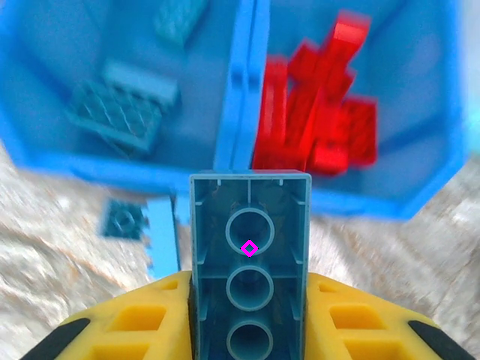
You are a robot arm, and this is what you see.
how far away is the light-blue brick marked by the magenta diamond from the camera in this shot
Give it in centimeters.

7.9 centimetres

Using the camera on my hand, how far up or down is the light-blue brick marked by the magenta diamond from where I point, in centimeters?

up: 2.1 centimetres

